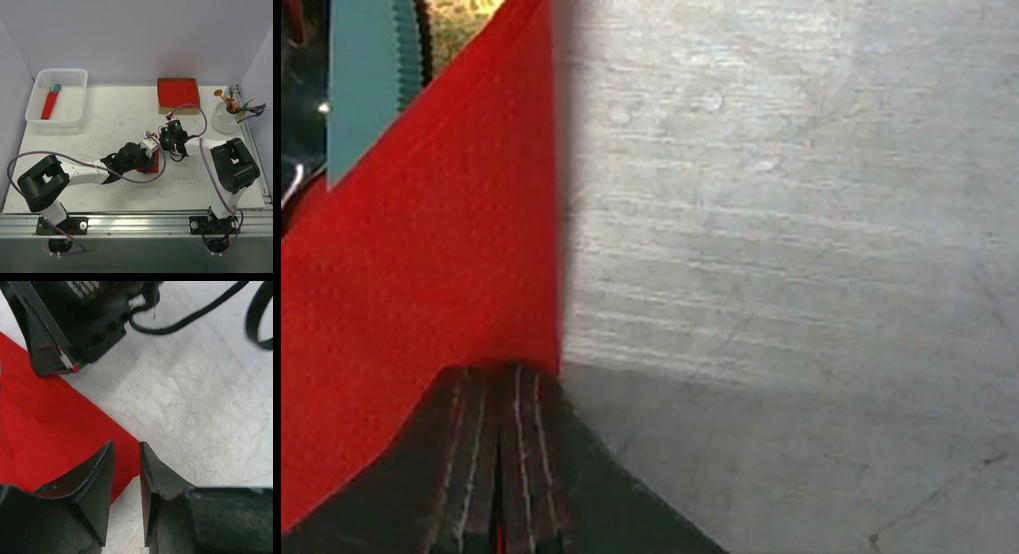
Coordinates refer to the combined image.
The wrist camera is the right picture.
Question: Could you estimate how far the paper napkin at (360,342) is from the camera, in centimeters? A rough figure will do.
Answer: 15

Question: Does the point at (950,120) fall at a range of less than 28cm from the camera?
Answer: yes

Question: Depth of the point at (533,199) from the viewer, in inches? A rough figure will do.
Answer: 6

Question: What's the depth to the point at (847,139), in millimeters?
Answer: 133

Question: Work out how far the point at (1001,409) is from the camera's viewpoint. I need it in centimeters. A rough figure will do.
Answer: 14

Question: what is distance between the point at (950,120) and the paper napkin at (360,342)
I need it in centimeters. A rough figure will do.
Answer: 8

